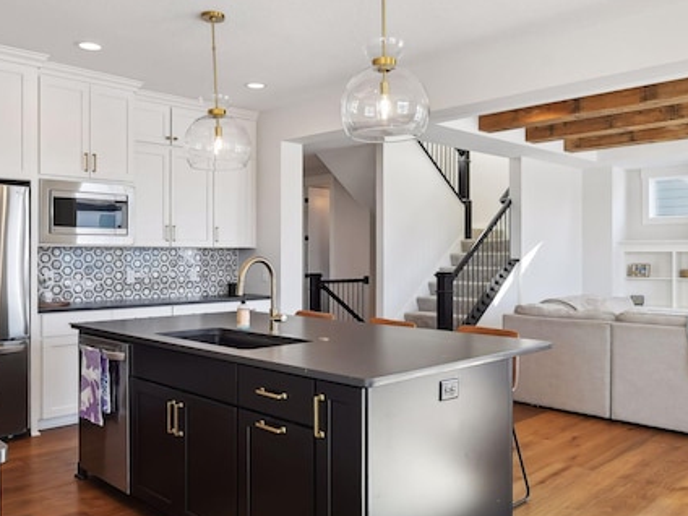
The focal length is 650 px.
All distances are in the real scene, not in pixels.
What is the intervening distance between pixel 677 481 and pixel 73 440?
3.81m

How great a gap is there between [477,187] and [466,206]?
0.65 meters

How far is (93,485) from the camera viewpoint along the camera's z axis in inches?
141

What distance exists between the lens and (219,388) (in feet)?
8.87

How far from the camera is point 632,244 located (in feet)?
28.9

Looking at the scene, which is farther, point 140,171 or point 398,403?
point 140,171

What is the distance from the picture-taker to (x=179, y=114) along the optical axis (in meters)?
5.68

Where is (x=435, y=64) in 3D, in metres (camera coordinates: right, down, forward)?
(0.65, -1.38, 4.60)

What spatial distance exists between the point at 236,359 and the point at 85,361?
144 centimetres

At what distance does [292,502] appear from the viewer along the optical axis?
237 centimetres

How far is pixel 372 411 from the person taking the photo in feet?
7.10

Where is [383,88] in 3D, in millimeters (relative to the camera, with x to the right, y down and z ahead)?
(164, -698, 2666)

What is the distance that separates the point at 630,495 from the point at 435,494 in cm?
160

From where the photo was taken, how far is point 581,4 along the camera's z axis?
3.53 meters

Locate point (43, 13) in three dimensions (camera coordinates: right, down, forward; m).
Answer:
(-1.72, -1.39, 3.68)

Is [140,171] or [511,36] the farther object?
[140,171]

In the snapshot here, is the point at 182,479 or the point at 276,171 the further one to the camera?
the point at 276,171

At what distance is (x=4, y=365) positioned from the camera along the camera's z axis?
14.2ft

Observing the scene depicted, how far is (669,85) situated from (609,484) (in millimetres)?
3046

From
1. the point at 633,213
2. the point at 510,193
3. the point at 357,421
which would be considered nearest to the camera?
the point at 357,421

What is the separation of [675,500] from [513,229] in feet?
14.8

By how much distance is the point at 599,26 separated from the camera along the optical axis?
3.80 meters

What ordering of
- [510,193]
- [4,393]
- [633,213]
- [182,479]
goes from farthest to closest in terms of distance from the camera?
[633,213] > [510,193] > [4,393] > [182,479]
